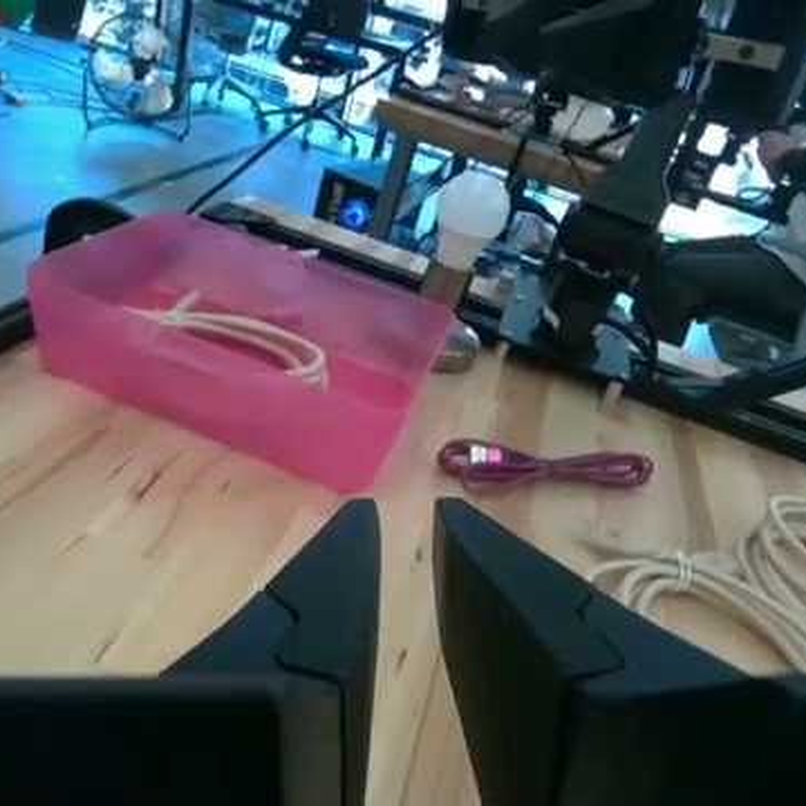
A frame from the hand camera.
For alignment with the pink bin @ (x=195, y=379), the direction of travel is left.
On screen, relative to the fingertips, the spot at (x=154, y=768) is lower.
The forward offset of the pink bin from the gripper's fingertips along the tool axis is 31.7 centimeters.
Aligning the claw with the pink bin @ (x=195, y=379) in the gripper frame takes 9.9 centimeters left and 7.5 centimeters down.
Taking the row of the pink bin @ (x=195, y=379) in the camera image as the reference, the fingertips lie below it.
